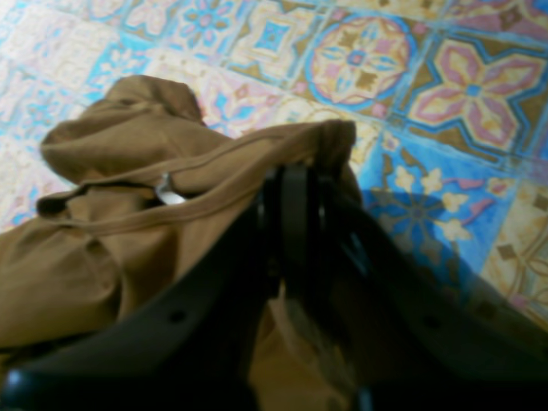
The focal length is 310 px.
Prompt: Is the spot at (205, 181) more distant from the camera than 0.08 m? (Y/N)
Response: Y

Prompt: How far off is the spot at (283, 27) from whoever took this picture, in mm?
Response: approx. 279 mm

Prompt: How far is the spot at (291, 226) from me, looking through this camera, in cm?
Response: approx. 8.8 cm

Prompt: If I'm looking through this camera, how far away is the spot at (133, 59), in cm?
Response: approx. 35.9 cm

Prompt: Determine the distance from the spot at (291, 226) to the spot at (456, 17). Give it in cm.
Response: approx. 22.5 cm

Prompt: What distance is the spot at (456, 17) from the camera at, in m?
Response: approx. 0.212 m

